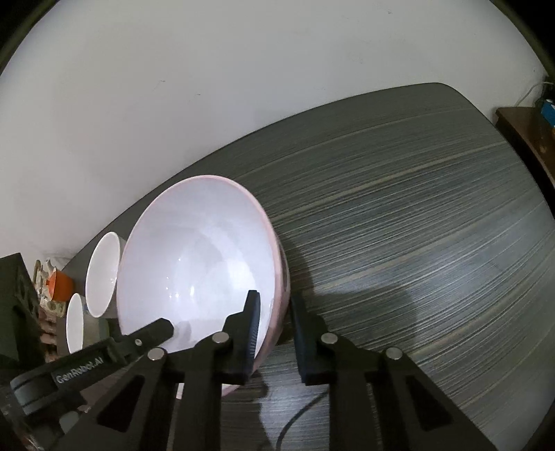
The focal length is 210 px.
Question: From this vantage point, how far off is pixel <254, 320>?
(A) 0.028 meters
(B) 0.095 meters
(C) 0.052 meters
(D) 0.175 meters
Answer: (B) 0.095 meters

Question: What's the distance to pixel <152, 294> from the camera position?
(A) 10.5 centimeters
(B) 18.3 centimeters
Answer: (B) 18.3 centimeters

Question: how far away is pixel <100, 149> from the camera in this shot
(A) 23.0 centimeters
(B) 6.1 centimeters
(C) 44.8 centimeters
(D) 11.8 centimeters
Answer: (A) 23.0 centimeters

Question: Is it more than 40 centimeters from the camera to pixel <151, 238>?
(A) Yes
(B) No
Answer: (B) No

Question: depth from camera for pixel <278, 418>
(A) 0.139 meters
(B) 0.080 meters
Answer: (A) 0.139 meters

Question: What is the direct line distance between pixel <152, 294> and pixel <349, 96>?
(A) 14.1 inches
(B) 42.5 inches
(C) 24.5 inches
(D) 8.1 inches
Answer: (A) 14.1 inches

